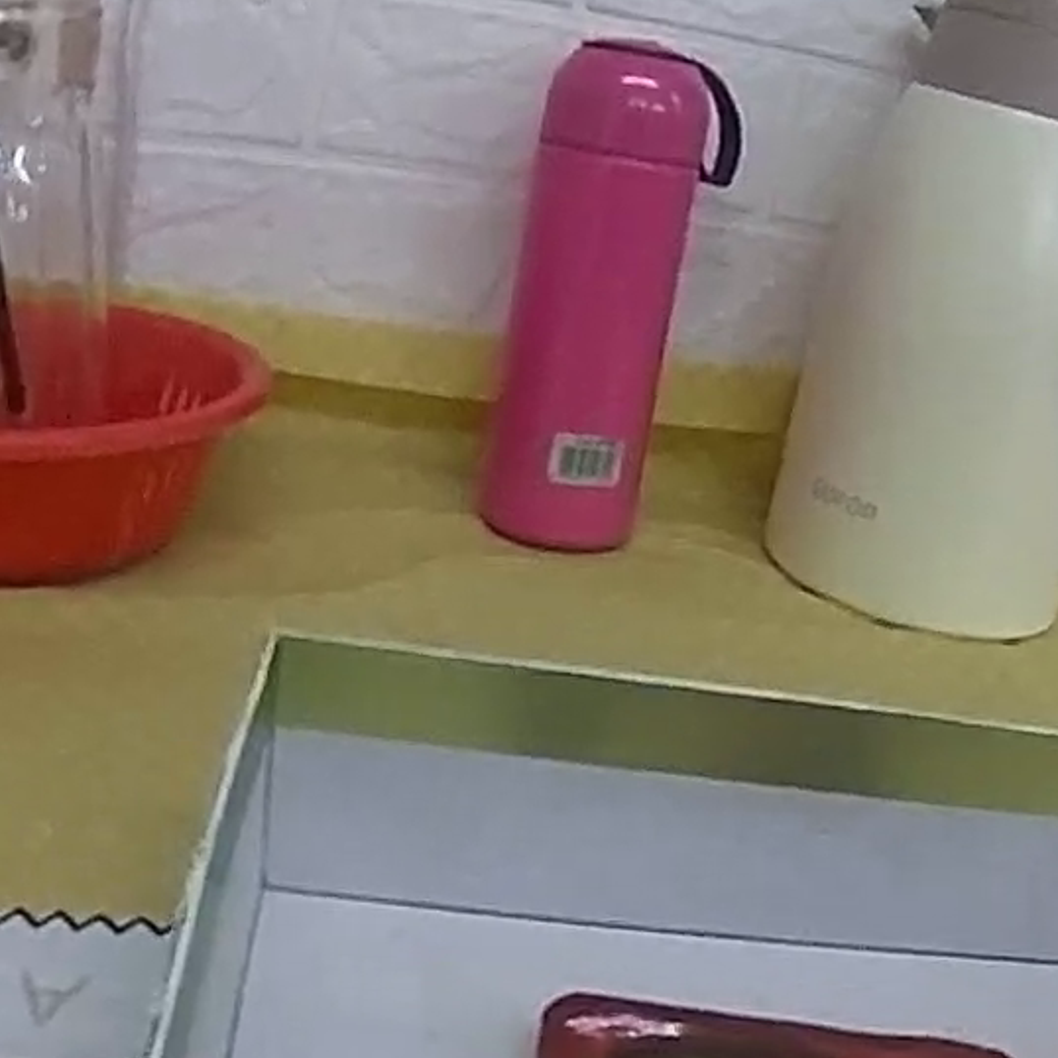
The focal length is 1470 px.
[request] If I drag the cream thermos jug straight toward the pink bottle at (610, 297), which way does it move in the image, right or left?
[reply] left
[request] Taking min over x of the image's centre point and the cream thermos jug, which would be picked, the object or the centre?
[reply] the centre
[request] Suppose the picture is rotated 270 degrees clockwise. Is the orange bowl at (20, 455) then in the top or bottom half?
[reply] bottom
